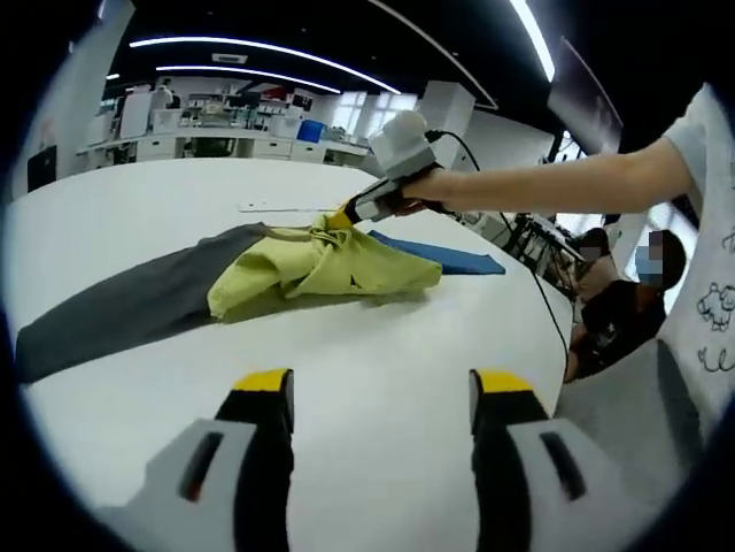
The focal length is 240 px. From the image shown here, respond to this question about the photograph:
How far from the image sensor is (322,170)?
93.5cm

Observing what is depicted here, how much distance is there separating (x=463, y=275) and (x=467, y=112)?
4.976 metres

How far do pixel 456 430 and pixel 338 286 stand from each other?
0.204 m

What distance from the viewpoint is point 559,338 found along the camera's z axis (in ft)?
1.229

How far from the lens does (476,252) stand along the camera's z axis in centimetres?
64.0

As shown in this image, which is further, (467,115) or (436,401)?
(467,115)

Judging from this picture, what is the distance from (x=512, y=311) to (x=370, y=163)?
8.440ft

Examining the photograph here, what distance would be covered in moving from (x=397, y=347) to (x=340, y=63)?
5.776m

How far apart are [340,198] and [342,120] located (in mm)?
6544

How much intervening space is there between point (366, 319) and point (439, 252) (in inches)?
11.83

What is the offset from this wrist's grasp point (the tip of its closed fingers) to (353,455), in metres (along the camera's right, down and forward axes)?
(-0.016, 0.087, 0.014)

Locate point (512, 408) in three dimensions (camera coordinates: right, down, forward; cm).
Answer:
(4.9, 5.1, 6.7)

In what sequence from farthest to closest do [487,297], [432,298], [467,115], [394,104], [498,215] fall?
1. [394,104]
2. [467,115]
3. [498,215]
4. [487,297]
5. [432,298]

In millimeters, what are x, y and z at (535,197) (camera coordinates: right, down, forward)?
(188, -86, 237)

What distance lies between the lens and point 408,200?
0.995ft

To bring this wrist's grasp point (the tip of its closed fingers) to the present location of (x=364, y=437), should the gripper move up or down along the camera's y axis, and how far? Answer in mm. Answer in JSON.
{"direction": "down", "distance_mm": 80}

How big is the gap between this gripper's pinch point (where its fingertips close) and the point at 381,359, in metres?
0.115

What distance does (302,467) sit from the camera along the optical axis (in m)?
0.118

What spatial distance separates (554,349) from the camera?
33.9 centimetres

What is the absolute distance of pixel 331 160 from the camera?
322.7 cm

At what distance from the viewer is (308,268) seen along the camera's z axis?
26.1 cm

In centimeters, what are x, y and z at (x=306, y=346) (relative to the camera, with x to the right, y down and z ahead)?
(-6.9, 7.4, 21.5)

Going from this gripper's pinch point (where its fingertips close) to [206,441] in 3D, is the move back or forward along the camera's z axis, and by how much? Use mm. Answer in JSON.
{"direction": "back", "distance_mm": 78}

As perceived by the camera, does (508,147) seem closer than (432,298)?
No

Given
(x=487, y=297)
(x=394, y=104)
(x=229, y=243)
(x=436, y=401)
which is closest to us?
(x=436, y=401)

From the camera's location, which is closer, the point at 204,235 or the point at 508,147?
the point at 204,235

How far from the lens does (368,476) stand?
0.414ft
